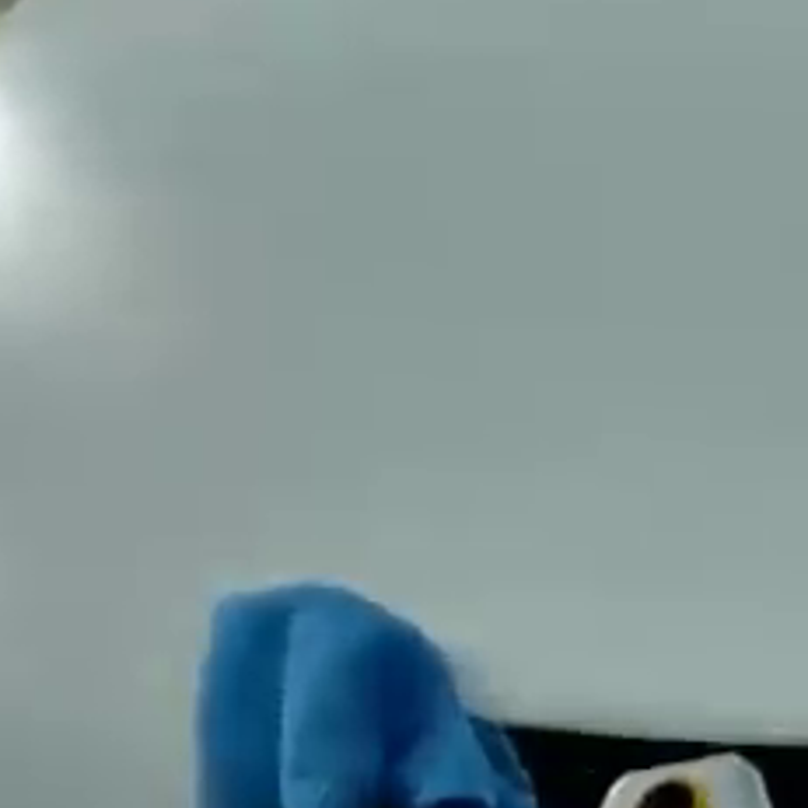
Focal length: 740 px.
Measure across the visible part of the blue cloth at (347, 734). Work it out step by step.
Actual size: about 5.2 cm
Endpoints: (201, 734), (501, 734)
Size in the image = 501 - 201 = 300 px
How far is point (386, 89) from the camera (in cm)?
22.8
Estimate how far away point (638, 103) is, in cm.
17.4
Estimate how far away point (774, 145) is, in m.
0.15
